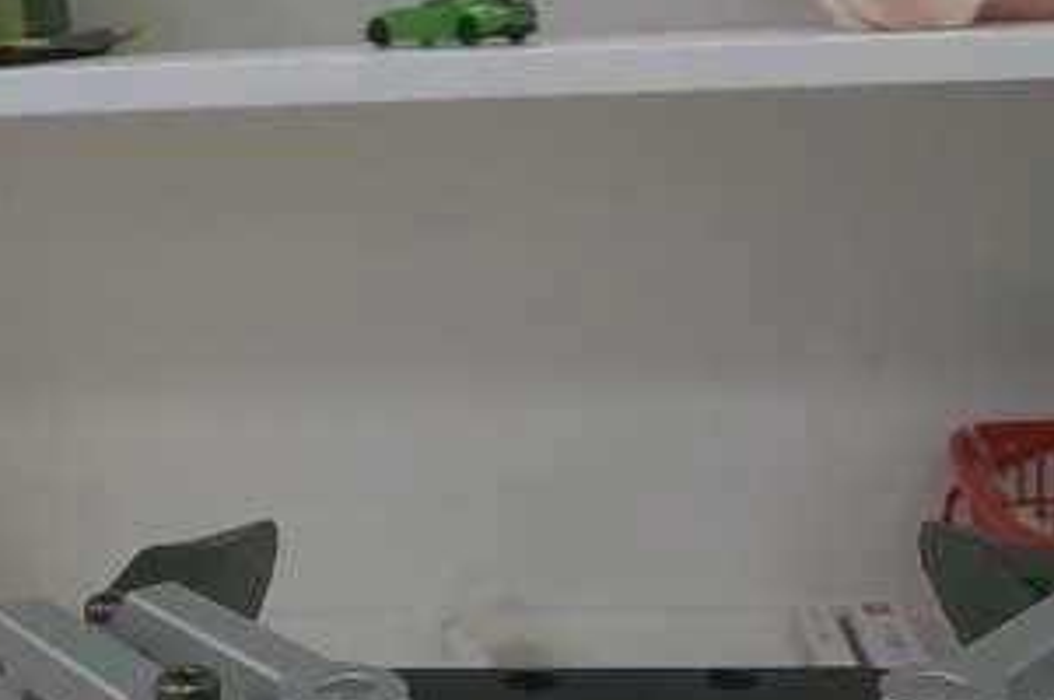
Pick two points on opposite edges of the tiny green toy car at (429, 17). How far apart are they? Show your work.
Physical size: about 7.8 cm
Opposite edges: (369, 17), (537, 17)
Size in the image = 537 - 369 = 168 px
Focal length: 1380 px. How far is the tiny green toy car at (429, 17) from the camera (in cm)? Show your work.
Distance from the camera = focal length * physical size / size in the image = 1380 * 7.8 / 168 = 64.1 cm
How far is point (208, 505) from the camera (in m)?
0.833
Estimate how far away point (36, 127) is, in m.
0.800
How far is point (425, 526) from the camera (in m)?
0.826
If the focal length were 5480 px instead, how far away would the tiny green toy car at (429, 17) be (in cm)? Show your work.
Distance from the camera = focal length * physical size / size in the image = 5480 * 7.8 / 168 = 254.4 cm
